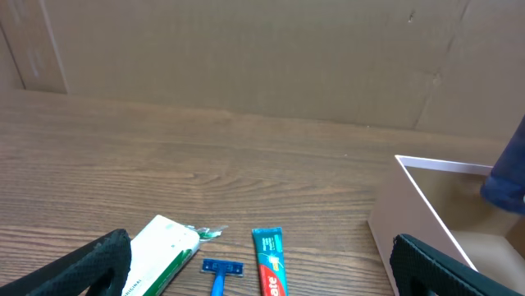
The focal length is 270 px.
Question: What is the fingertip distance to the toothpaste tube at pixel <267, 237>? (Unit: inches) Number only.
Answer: 8.4

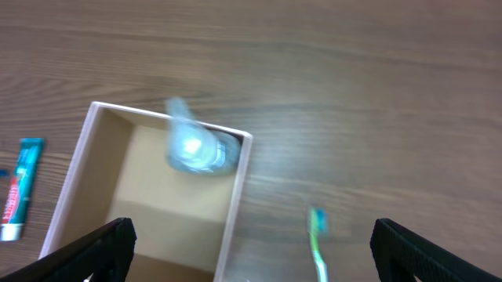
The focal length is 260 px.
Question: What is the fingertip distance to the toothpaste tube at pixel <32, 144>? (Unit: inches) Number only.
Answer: 17.2

